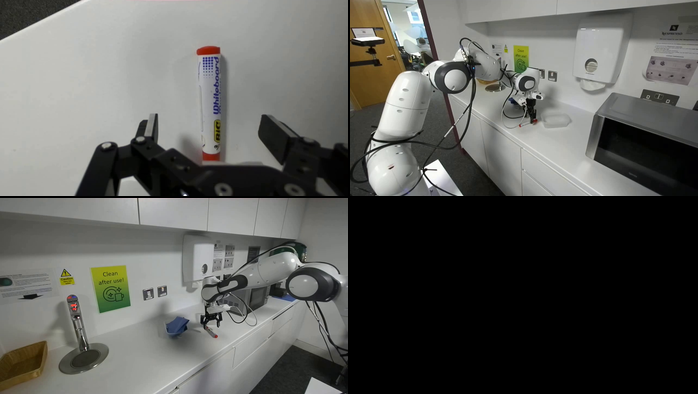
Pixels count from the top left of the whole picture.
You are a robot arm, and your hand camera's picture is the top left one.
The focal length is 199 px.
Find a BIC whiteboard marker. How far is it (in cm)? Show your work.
Location: (210, 90)
Edges: (208, 46), (214, 161)
Apparent size = √((214 - 208)² + (161 - 46)²) = 115 px
True size ≈ 10.9 cm
Depth = focal length · true size / apparent size = 199 · 10.9 / 115 = 18.9 cm
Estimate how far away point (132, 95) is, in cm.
19.9
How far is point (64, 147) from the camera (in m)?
0.217
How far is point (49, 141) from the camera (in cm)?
21.6
